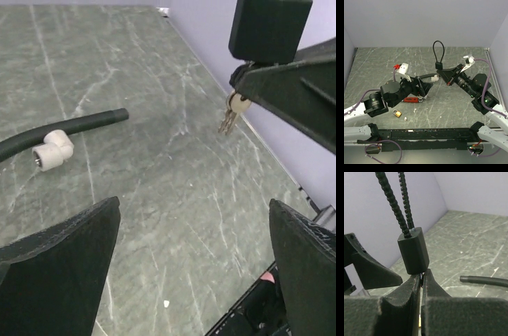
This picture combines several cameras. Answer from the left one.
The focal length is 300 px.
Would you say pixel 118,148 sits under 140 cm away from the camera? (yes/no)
yes
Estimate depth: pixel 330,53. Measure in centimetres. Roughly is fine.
15
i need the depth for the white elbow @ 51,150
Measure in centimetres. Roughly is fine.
47
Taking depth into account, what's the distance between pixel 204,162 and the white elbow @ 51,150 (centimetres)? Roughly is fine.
29
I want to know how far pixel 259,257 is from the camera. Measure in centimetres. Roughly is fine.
55
